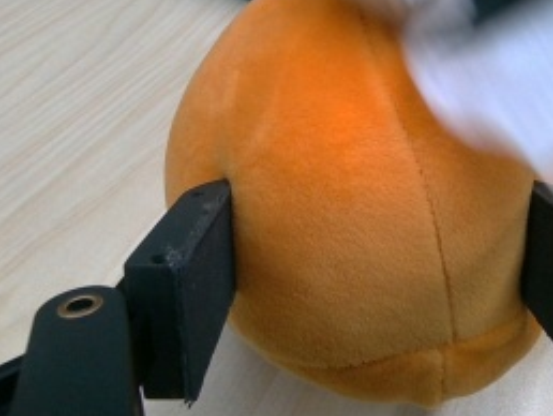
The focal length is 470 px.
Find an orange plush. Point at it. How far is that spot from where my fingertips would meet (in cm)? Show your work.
Where the fingertips would meet: pixel (373, 211), depth ≈ 11.4 cm
Orange plush: pixel (380, 211), depth ≈ 7.9 cm
Forward = object depth − fingertip depth = 7.9 − 11.4 = -3.5 cm
Right of the fingertips ≈ -0.2 cm
Down from the fingertips ≈ -0.2 cm
Straight-line distance = √(forward² + right² + down²) = √((-3.5)² + (-0.2)² + (-0.2)²) = 3.5 cm
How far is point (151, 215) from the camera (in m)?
0.205
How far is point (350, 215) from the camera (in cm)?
7.9
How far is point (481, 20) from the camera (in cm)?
8.7
